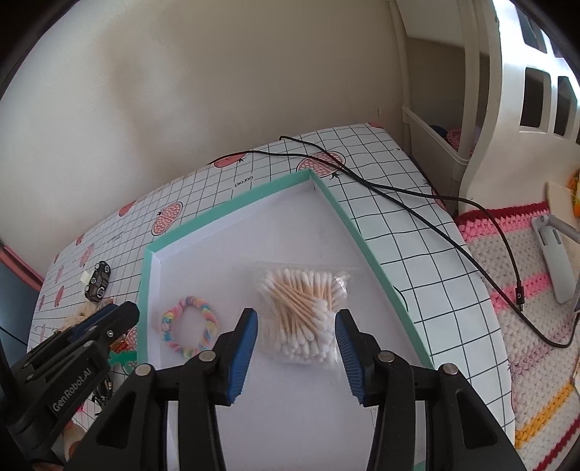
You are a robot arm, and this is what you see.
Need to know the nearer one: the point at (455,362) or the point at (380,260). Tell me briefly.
It looks like the point at (455,362) is nearer.

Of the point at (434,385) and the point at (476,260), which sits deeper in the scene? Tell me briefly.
The point at (476,260) is more distant.

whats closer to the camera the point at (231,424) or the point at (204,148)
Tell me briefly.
That would be the point at (231,424).

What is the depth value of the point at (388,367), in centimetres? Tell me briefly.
7.0 cm or so.

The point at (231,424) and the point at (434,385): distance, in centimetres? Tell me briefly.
Close to 15.6 cm.

